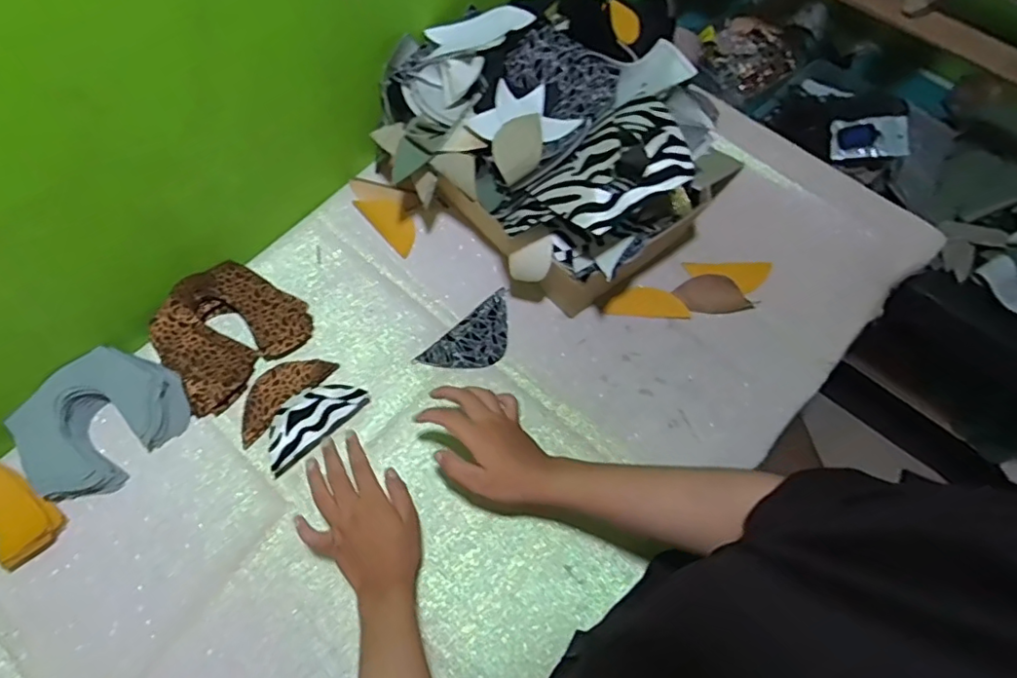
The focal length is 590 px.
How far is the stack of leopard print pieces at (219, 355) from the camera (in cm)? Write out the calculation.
Edges: (188, 403), (307, 305)
True size ≈ 18.0 cm
Apparent size = √((307 − 188)² + (403 − 305)²) = 154 px
Depth = focal length × true size ÷ apparent size = 590 × 18.0 ÷ 154 = 69.0 cm
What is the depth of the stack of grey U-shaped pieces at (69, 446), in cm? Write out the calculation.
Edges: (35, 491), (170, 370)
True size ≈ 19.6 cm
Apparent size = √((170 − 35)² + (491 − 370)²) = 181 px
Depth = focal length × true size ÷ apparent size = 590 × 19.6 ÷ 181 = 63.9 cm
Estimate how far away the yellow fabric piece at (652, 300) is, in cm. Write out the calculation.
Edges: (602, 307), (691, 313)
True size ≈ 10.8 cm
Apparent size = √((691 − 602)² + (313 − 307)²) = 89 px
Depth = focal length × true size ÷ apparent size = 590 × 10.8 ÷ 89 = 71.6 cm
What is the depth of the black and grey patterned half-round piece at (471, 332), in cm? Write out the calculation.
Edges: (417, 362), (505, 289)
True size ≈ 13.6 cm
Apparent size = √((505 − 417)² + (362 − 289)²) = 114 px
Depth = focal length × true size ÷ apparent size = 590 × 13.6 ÷ 114 = 70.4 cm
